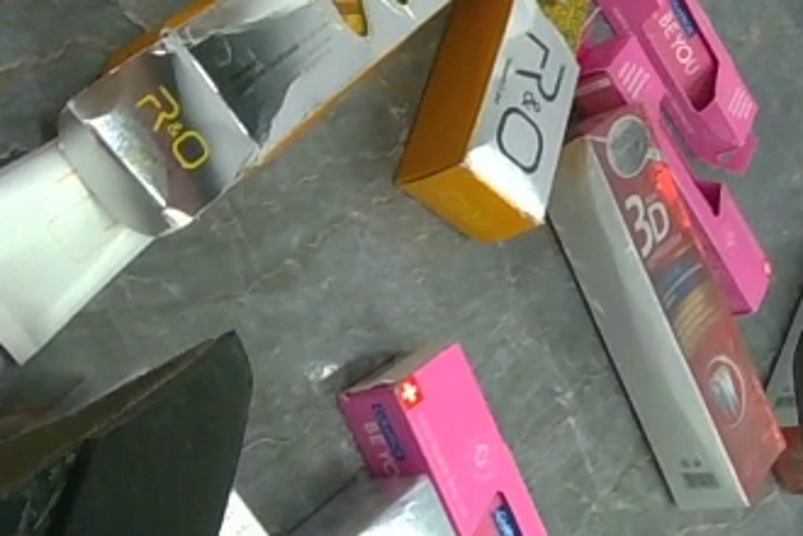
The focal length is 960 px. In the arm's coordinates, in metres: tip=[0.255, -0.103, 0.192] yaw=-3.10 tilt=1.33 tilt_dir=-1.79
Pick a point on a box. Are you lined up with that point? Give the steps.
Box: pixel (422, 417)
Where the gripper would land if lowered straight down: (60, 449)
Gap right in the image ~ 0.109 m
Gap up in the image ~ 0.016 m
Image right, in the arm's axes = (cos(yaw), sin(yaw)) = (cos(-3.10), sin(-3.10)) = (-0.999, -0.042)
Image up, in the arm's axes = (-sin(yaw), cos(yaw)) = (0.042, -0.999)
Move = gap right * image right + gap up * image up = 0.109 * (-0.999, -0.042) + 0.016 * (0.042, -0.999) = (-0.108, -0.021) m
Target = tip + move = (0.255, -0.103) + (-0.108, -0.021) = (0.147, -0.124) m
Length of the move = sqrt((-0.108)**2 + (-0.021)**2) = 0.110 m
Lined up (within 0.02 m)? 0.110 >= 0.02, so no
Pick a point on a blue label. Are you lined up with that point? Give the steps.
Blue label: pixel (507, 527)
Where the gripper would land if lowered straight down: (60, 449)
Gap right in the image ~ 0.154 m
Gap up in the image ~ -0.018 m
Image right, in the arm's axes = (cos(yaw), sin(yaw)) = (cos(-3.10), sin(-3.10)) = (-0.999, -0.042)
Image up, in the arm's axes = (-sin(yaw), cos(yaw)) = (0.042, -0.999)
Move = gap right * image right + gap up * image up = 0.154 * (-0.999, -0.042) + (-0.018) * (0.042, -0.999) = (-0.155, 0.012) m
Target = tip + move = (0.255, -0.103) + (-0.155, 0.012) = (0.100, -0.091) m
Length of the move = sqrt((-0.155)**2 + 0.012**2) = 0.155 m
Lined up (within 0.02 m)? 0.155 >= 0.02, so no
